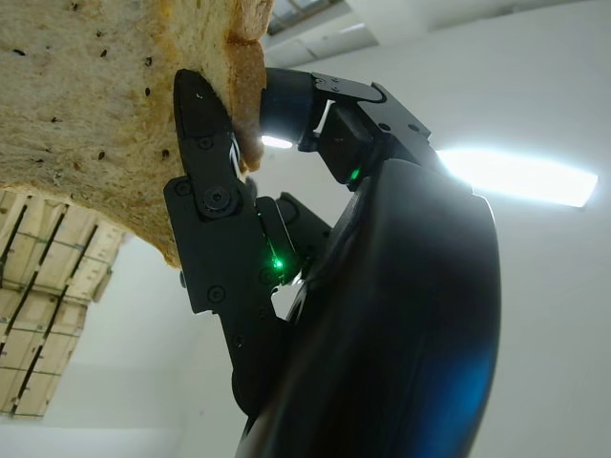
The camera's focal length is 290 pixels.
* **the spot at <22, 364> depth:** 271 centimetres
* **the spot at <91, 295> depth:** 314 centimetres
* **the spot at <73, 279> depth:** 302 centimetres
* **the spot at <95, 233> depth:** 300 centimetres
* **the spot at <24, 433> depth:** 292 centimetres
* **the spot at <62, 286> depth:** 301 centimetres
